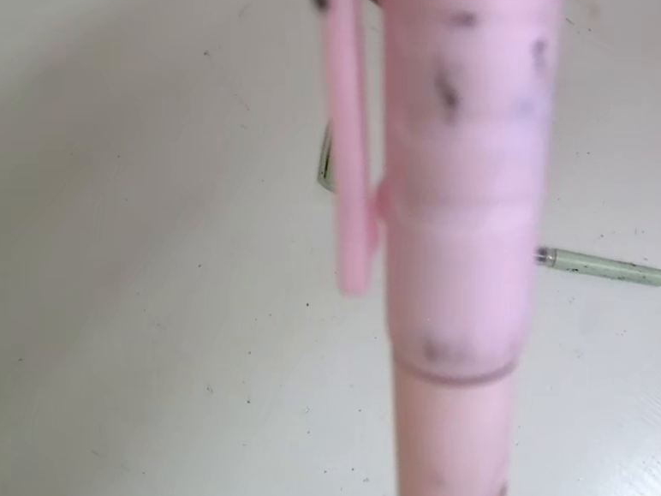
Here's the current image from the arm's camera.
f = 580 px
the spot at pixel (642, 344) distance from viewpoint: 0.335 m
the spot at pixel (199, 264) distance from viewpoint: 0.369 m
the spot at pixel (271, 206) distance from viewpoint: 0.383 m
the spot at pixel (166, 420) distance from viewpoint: 0.333 m
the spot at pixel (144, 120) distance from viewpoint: 0.412 m
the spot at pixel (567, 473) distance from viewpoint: 0.309 m
